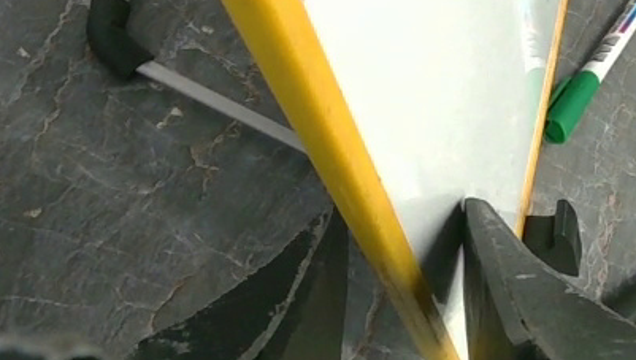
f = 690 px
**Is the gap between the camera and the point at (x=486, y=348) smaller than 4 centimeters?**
no

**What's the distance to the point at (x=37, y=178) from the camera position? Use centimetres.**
18.7 centimeters

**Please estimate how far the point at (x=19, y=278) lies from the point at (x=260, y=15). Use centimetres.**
13.5 centimeters

